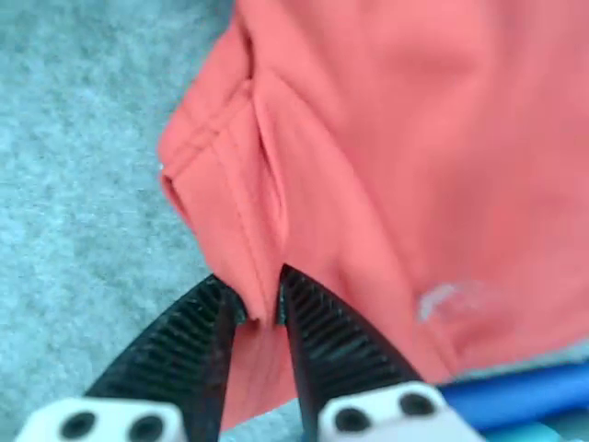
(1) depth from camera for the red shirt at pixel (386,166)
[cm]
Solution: 13.8
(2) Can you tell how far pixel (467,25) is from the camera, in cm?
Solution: 11.8
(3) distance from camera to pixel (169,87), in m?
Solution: 0.129
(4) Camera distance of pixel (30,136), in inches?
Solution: 5.3
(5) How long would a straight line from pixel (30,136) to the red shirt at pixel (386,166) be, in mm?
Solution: 115
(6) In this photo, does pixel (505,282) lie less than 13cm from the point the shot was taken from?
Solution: nope
